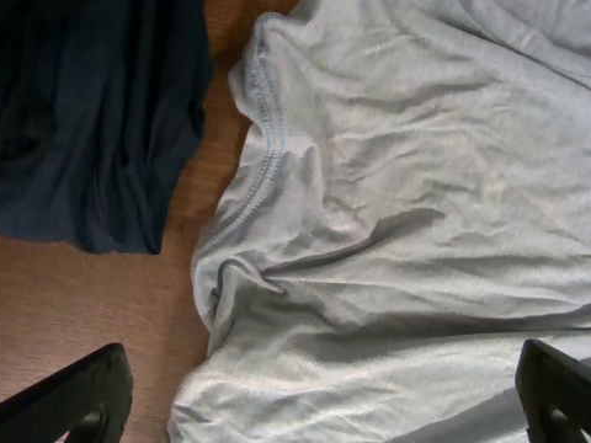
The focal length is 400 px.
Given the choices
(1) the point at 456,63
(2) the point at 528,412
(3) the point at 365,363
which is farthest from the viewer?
(3) the point at 365,363

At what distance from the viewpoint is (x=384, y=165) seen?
0.225 m

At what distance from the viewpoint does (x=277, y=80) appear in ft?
0.705

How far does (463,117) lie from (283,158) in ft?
0.342

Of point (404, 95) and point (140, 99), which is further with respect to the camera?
point (404, 95)

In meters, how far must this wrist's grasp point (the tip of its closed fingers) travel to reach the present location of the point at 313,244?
0.140

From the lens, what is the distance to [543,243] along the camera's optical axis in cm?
23.1

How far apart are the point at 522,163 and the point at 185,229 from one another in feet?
0.655

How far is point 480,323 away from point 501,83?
14.4 cm

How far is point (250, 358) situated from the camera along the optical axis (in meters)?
0.245

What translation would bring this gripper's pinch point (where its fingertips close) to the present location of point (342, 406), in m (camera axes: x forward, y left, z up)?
(0.155, -0.023, -0.083)

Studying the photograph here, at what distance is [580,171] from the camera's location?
0.729 feet

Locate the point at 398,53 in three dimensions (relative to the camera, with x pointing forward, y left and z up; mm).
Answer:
(214, -56, 92)

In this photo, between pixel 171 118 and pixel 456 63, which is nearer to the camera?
pixel 171 118

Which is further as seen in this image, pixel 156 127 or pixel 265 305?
pixel 265 305

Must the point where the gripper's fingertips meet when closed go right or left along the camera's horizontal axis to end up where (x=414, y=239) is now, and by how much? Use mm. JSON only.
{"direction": "right", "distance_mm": 64}

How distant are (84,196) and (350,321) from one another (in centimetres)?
16.0

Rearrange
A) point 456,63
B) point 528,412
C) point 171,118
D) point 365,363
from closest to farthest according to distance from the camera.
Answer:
point 528,412 → point 171,118 → point 456,63 → point 365,363

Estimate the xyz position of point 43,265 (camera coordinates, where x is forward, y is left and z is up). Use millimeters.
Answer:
(243, 145, -25)

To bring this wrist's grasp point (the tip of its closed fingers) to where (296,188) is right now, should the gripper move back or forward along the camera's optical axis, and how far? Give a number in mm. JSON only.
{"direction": "forward", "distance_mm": 133}

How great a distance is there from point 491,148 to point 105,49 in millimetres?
202

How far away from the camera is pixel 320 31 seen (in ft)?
0.697

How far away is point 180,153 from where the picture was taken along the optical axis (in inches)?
7.75

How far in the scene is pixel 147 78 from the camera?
18.8 cm

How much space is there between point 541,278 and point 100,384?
0.797 feet

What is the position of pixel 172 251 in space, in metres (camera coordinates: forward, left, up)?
(0.239, 0.071, -0.018)

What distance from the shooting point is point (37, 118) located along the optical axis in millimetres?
184
